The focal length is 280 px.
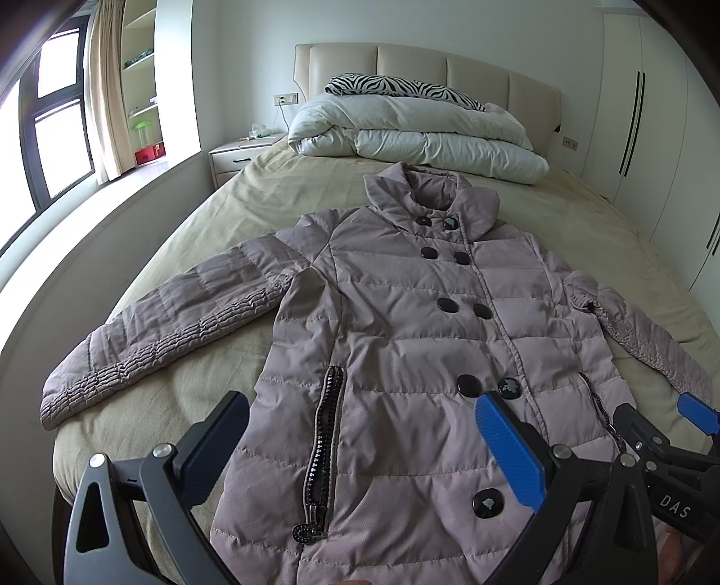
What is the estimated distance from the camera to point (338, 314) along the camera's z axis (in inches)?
11.60

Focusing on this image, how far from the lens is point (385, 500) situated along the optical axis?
0.552ft

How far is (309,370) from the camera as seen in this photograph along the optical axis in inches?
9.76

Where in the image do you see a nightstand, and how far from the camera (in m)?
(239,155), 1.417 m

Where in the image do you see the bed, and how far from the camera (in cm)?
[225,216], 50.7 cm

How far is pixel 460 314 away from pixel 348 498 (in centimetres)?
23.4

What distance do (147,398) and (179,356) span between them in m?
0.064

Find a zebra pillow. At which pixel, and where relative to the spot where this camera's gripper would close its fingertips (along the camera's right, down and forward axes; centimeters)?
(396, 88), offset (12.5, -80.5, 58.8)

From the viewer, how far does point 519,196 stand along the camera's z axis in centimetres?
72.3

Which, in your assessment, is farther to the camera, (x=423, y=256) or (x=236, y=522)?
(x=423, y=256)

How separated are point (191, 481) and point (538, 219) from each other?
2.687 ft

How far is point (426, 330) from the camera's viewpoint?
29.3 centimetres

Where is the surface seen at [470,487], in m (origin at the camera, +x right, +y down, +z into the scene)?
(0.087, 0.139, 0.174)

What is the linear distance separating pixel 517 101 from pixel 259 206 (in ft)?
6.139

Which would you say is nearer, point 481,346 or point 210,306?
point 481,346

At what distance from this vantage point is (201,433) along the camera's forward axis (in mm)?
74

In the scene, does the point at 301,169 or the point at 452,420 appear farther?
the point at 301,169

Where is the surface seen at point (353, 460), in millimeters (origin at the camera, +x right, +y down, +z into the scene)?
(-6, 114, 190)

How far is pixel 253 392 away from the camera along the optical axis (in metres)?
0.246

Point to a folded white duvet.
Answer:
(419, 135)

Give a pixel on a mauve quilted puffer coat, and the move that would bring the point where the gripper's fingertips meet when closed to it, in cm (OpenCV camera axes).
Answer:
(405, 324), offset (4.9, -2.0, 16.7)

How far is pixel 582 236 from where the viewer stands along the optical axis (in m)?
0.570
